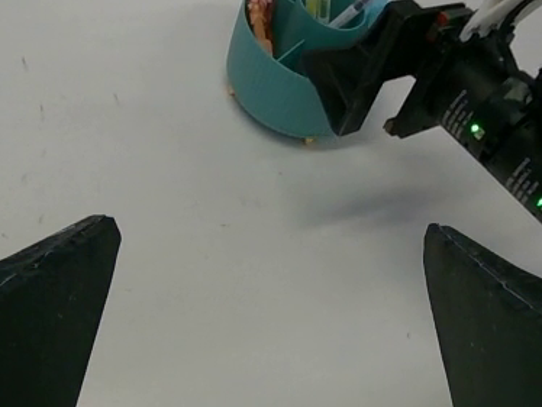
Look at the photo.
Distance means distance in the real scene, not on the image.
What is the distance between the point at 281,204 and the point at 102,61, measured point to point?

21.5 cm

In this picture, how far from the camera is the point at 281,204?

50.4 cm

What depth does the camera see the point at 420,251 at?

52.1 cm

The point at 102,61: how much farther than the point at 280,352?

9.0 cm

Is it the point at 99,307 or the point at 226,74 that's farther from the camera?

the point at 226,74

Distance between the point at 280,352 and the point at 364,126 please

25.6 cm

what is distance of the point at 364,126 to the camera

58.2 cm

